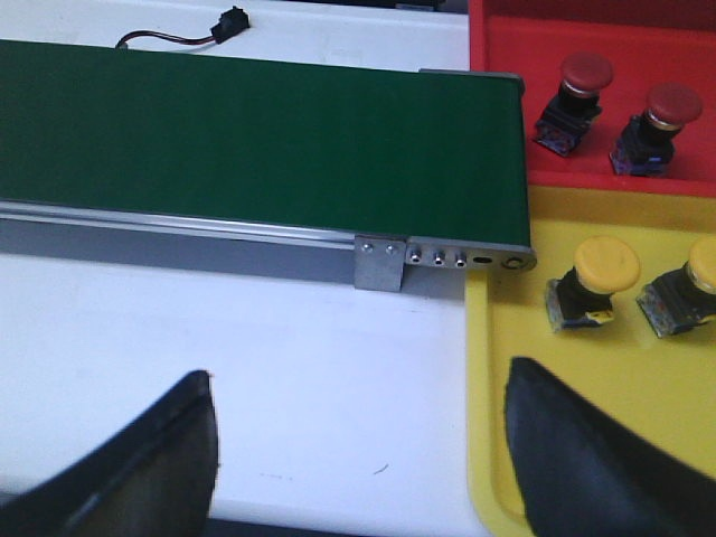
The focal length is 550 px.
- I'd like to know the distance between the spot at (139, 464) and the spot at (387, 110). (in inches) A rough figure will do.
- 14 inches
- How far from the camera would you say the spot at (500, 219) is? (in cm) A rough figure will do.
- 35 centimetres
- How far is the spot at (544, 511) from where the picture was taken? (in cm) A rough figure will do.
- 9 centimetres
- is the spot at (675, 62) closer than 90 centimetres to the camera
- Yes
